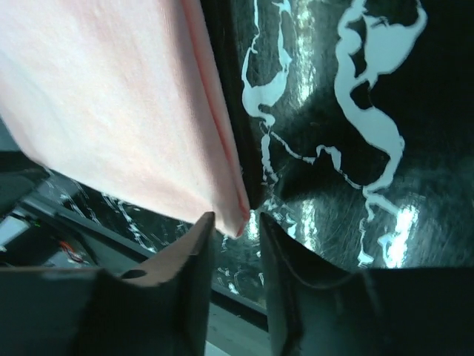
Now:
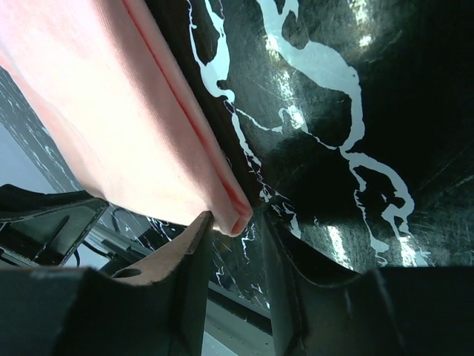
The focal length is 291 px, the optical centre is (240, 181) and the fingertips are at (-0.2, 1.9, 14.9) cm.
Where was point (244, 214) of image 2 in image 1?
[245, 218]
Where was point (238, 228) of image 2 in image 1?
[240, 231]
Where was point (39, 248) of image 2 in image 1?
out of view
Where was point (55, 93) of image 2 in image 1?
[29, 55]
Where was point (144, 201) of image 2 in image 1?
[127, 187]
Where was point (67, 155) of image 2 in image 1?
[8, 113]
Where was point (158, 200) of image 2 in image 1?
[148, 191]
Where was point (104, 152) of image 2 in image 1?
[83, 129]
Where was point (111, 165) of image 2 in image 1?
[86, 143]
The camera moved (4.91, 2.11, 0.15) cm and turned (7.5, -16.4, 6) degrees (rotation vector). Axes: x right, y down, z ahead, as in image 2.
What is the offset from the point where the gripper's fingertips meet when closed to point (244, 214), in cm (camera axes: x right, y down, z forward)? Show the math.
Same point in image 1: (245, 218)
Lens distortion: small
Without the rotation = (245, 218) rotated by (-7.5, 16.4, -6) degrees = (339, 255)
Parallax in x = 339 − 244 = 95 px
Pixels from centre = 339 − 240 = 99 px
Depth = (focal length × move right − pixels from centre × move ahead) ÷ parallax = (291 × 4.91 − 99 × 0.15) ÷ 95 = (1428.81 − 14.85) ÷ 95 = 1413.96 ÷ 95 = 14.9 cm
Right of the camera = (x − centre x) × depth ÷ focal length = (244 − 240) × 14.9 ÷ 291 = 0.2 cm
Down from the camera = (y − centre y) × depth ÷ focal length = (214 − 181) × 14.9 ÷ 291 = 1.7 cm
From the fingertips = (right, down, depth) − fingertips = (0.2, 1.7, 14.9) − (-0.2, 1.9, 14.9) = (0.4, -0.2, 0.0) cm
Is that point where the fingertips would close? yes
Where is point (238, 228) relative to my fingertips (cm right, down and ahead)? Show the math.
Same point in image 1: (240, 231)
Lens distortion: small
Without the rotation = (240, 231) rotated by (-7.5, 16.4, -6) degrees = (335, 270)
Parallax in x = 335 − 238 = 97 px
Pixels from centre = 335 − 240 = 95 px
Depth = (focal length × move right − pixels from centre × move ahead) ÷ parallax = (291 × 4.91 − 95 × 0.15) ÷ 97 = (1428.81 − 14.25) ÷ 97 = 1414.56 ÷ 97 = 14.6 cm
Right of the camera = (x − centre x) × depth ÷ focal length = (238 − 240) × 14.6 ÷ 291 = -0.1 cm
Down from the camera = (y − centre y) × depth ÷ focal length = (228 − 181) × 14.6 ÷ 291 = 2.4 cm
From the fingertips = (right, down, depth) − fingertips = (-0.1, 2.4, 14.6) − (-0.2, 1.9, 14.9) = (0.1, 0.5, -0.3) cm
Is that point where the fingertips would close? yes
